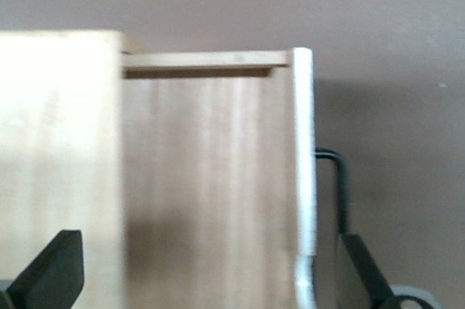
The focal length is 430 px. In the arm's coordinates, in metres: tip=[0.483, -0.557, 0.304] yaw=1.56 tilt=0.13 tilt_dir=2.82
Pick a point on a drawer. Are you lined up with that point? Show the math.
Drawer: at (212, 201)
Where the gripper would land: (217, 180)
Offset right in the image ≈ -0.004 m
Offset up in the image ≈ -0.016 m
Image right, in the arm's axes = (cos(yaw), sin(yaw)) = (cos(1.56), sin(1.56)) = (0.011, 1.000)
Image up, in the arm's axes = (-sin(yaw), cos(yaw)) = (-1.000, 0.011)
Move = offset right * image right + offset up * image up = -0.004 * (0.011, 1.000) + (-0.016) * (-1.000, 0.011) = (0.016, -0.004) m
Goal = tip + move = (0.483, -0.557) + (0.016, -0.004) = (0.499, -0.561) m
Length of the move = sqrt(0.016^2 + (-0.004)^2) = 0.016 m
Lined up (within 0.02 m)? 0.016 < 0.02, so yes
